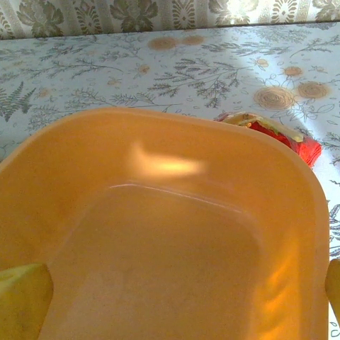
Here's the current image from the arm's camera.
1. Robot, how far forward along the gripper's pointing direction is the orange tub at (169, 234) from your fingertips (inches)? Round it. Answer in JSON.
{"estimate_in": 3}
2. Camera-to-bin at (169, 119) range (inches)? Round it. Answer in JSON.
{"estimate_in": 6}
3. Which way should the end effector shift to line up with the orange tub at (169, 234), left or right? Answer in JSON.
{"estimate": "left"}
